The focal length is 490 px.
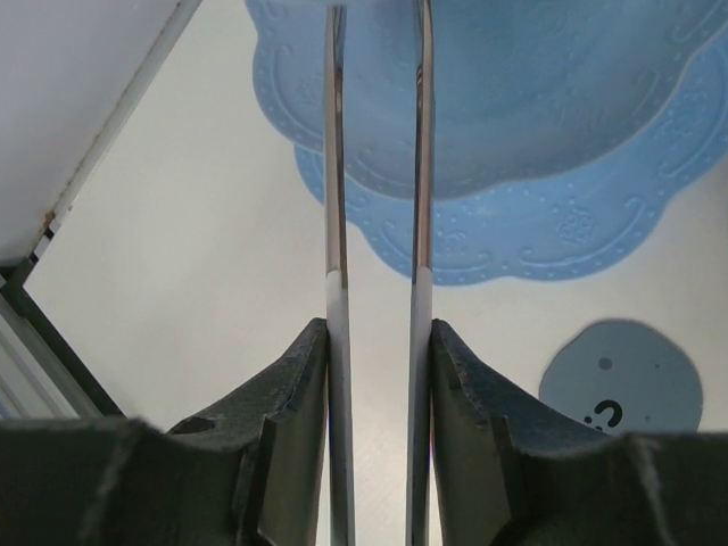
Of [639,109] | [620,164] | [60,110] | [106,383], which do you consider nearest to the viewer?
[639,109]

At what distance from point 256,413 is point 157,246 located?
344 millimetres

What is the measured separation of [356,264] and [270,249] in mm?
67

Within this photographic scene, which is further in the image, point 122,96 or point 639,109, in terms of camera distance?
point 122,96

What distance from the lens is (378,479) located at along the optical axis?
319mm

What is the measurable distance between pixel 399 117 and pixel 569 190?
12.5cm

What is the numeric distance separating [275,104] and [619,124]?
14.0 cm

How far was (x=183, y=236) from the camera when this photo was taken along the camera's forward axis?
381 mm

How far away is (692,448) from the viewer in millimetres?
32

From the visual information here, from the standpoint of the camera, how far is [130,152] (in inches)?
15.84

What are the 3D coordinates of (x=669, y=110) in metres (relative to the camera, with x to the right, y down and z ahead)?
(0.159, -0.084, 0.246)

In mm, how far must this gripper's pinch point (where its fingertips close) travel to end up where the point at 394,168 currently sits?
76

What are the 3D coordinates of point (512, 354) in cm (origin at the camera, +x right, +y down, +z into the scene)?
(8.9, 4.9, 28.9)

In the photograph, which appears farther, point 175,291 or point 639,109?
point 175,291

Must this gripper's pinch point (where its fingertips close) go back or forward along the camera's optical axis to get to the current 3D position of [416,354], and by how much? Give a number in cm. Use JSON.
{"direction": "back", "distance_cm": 2.0}

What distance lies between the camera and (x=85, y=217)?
419 millimetres

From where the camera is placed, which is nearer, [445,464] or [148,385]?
[445,464]

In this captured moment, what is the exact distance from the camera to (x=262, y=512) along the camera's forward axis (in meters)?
0.058

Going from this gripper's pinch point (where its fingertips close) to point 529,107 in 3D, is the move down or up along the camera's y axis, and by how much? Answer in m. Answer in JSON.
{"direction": "up", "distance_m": 0.079}

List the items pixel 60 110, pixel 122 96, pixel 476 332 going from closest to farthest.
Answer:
1. pixel 476 332
2. pixel 60 110
3. pixel 122 96

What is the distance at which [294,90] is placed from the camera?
218 mm

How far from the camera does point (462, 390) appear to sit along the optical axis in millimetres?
90

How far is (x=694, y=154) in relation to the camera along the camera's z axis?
23.9 cm

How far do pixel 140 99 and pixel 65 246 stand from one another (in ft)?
0.462

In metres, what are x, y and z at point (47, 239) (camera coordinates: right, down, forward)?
(-0.289, -0.031, 0.458)

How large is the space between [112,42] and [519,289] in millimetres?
403

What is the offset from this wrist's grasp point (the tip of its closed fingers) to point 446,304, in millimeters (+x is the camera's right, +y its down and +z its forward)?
(46, 3, 155)
